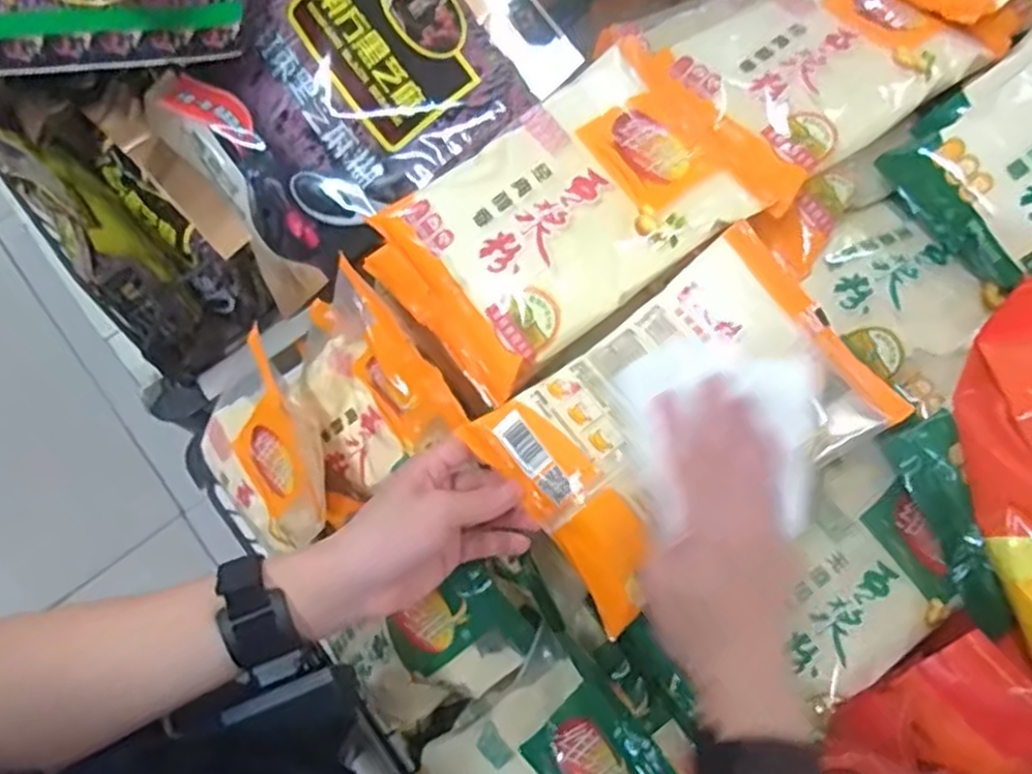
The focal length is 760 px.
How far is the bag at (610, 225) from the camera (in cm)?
53.2
